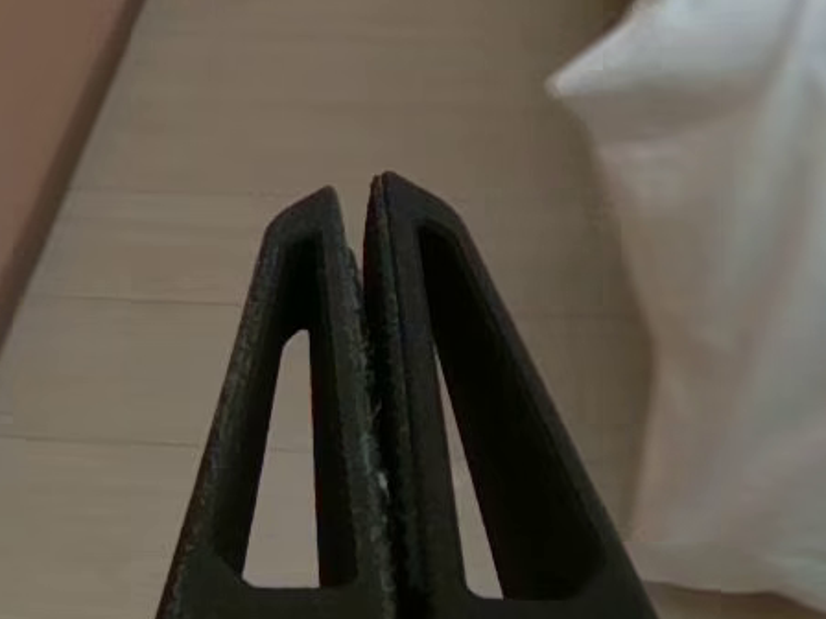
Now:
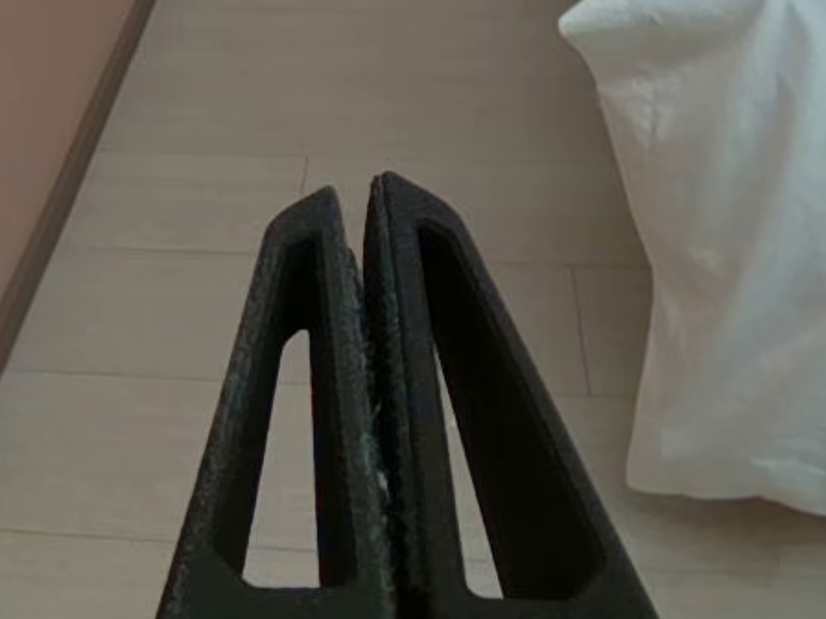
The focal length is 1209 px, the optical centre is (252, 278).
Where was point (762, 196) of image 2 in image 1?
[776, 274]
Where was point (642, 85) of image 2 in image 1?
[644, 150]
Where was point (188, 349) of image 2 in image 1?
[162, 410]
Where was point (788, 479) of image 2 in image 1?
[804, 577]
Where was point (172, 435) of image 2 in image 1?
[143, 508]
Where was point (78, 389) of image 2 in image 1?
[44, 456]
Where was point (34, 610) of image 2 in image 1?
out of view
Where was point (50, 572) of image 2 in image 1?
out of view
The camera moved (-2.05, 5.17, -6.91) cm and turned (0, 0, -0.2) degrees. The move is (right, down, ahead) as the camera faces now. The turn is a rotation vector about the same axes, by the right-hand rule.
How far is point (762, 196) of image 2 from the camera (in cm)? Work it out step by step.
Match in image 1: (776, 274)
Lens distortion: small
Without the rotation = (776, 274) rotated by (0, 0, 0.2) degrees = (776, 276)
Disparity in y = 276 - 196 = 80 px
Pixels from centre = 276 - 278 = -2 px
Depth = (focal length * move down - pixels from centre * move ahead) / disparity = (1209 * 5.17 - (-2) * (-6.91)) / 80 = (6250.53 - 13.82) / 80 = 6236.71 / 80 = 78.0 cm
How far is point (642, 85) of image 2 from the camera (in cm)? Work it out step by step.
Match in image 1: (644, 150)
Lens distortion: small
Without the rotation = (644, 150) rotated by (0, 0, 0.2) degrees = (644, 151)
Disparity in y = 151 - 85 = 66 px
Pixels from centre = 151 - 278 = -127 px
Depth = (focal length * move down - pixels from centre * move ahead) / disparity = (1209 * 5.17 - (-127) * (-6.91)) / 66 = (6250.53 - 877.57) / 66 = 5372.96 / 66 = 81.4 cm
